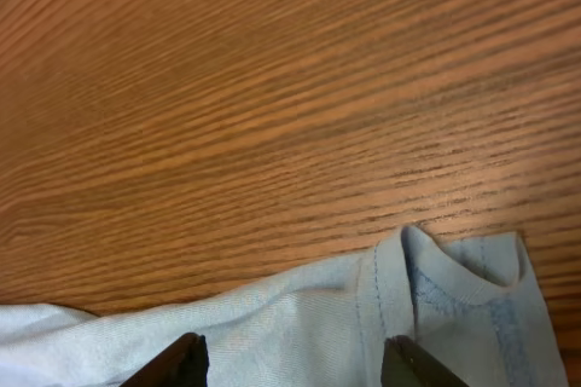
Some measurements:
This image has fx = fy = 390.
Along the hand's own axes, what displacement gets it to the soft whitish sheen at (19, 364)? To bring the fingertips to the soft whitish sheen at (19, 364), the gripper must move 14.7 centimeters to the left, 9.0 centimeters down and 8.3 centimeters forward.
